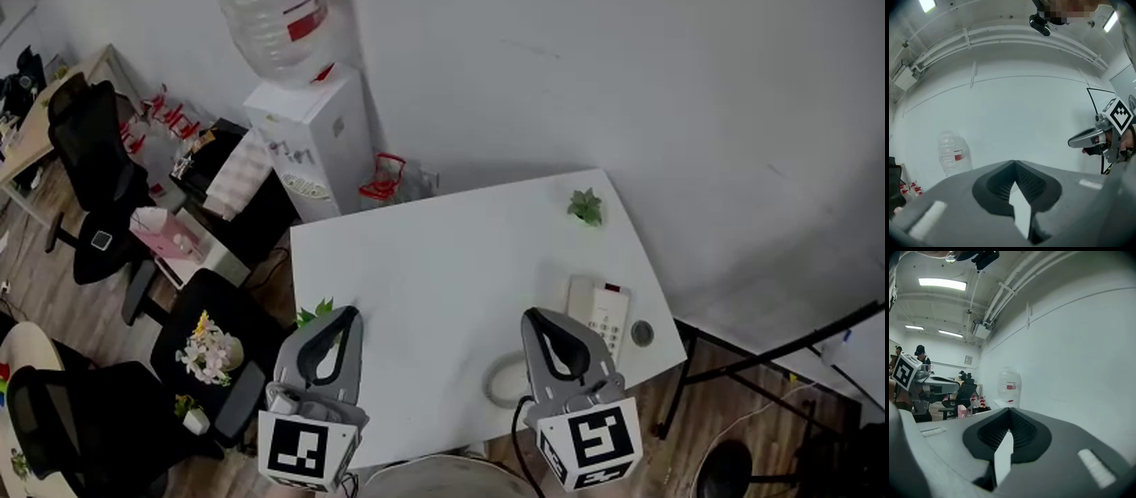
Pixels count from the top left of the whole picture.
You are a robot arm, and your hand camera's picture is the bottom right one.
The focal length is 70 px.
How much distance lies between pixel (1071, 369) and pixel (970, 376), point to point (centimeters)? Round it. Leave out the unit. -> 433
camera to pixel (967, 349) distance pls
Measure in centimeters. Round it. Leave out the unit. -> 410
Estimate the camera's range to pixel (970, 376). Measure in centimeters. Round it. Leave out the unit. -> 376
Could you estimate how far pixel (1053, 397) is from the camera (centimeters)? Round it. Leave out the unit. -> 64
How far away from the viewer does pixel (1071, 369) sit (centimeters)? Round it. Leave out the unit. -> 53
